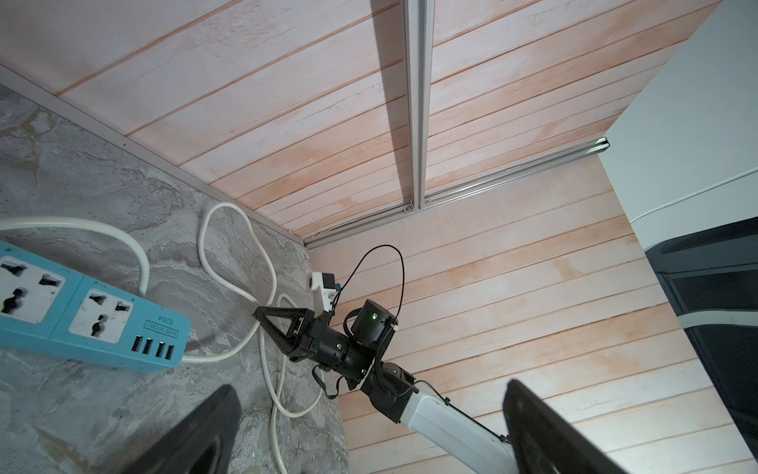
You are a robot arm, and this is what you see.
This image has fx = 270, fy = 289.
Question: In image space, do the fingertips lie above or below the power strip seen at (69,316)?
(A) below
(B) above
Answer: A

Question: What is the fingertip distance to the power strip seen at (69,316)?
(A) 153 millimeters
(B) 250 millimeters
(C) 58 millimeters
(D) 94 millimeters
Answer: B

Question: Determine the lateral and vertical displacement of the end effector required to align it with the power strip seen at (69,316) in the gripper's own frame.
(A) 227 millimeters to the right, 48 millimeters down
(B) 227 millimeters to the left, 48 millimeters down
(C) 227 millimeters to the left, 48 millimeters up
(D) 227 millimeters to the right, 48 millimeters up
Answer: B

